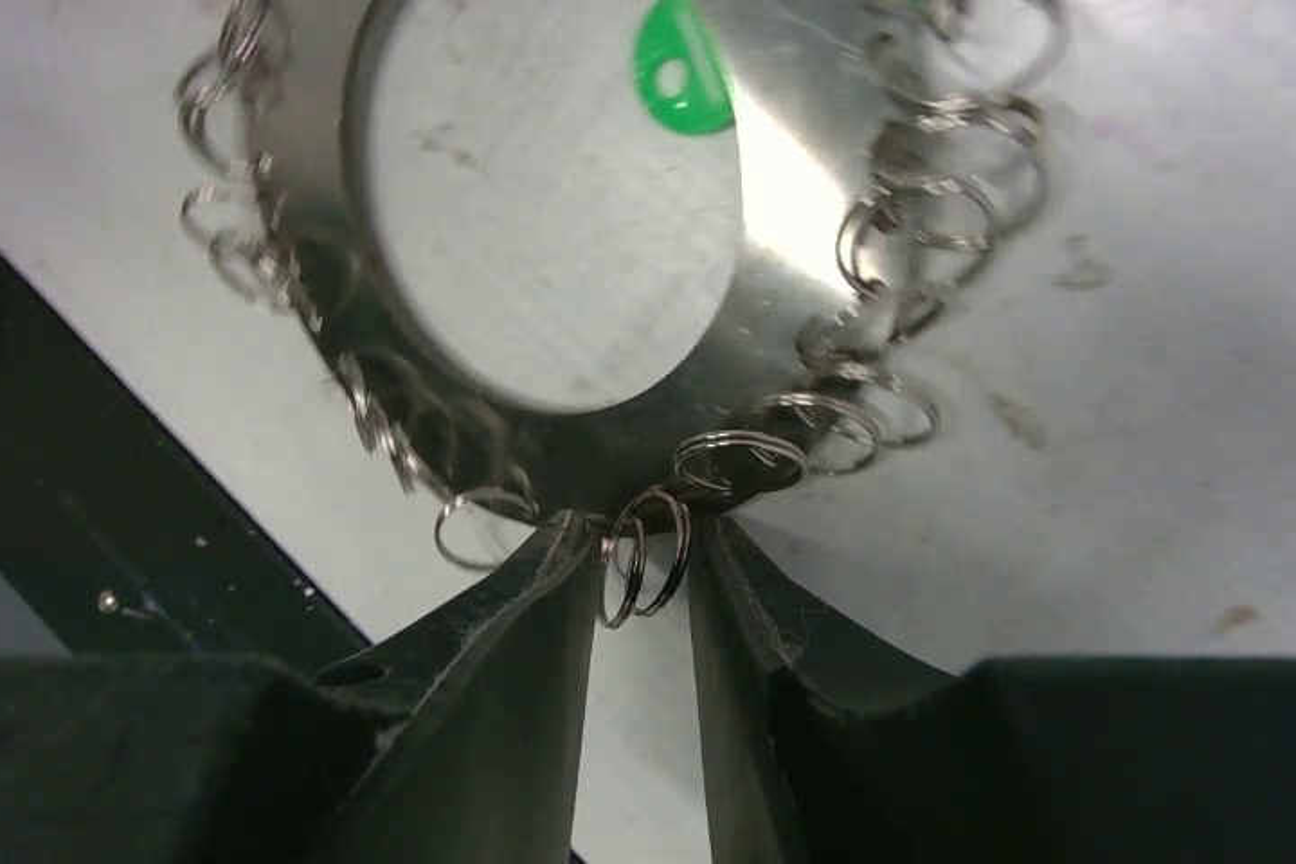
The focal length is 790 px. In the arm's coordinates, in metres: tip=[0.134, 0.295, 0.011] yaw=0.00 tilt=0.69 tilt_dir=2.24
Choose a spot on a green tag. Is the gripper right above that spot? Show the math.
Green tag: pixel (675, 53)
Where the gripper would land: (654, 514)
Error right in the picture: about 0.003 m
Error up in the picture: about 0.082 m
Picture right, in the arm's axes = (cos(yaw), sin(yaw)) = (cos(0.00), sin(0.00)) = (1.000, 0.000)
Picture up, in the arm's axes = (-sin(yaw), cos(yaw)) = (0.000, 1.000)
Move = error right * picture right + error up * picture up = 0.003 * (1.000, 0.000) + 0.082 * (0.000, 1.000) = (0.003, 0.082) m
Goal = tip + move = (0.134, 0.295) + (0.003, 0.082) = (0.137, 0.377) m
Distance to move = sqrt(0.003^2 + 0.082^2) = 0.082 m
Lined up (within 0.02 m)? 0.082 >= 0.02, so no
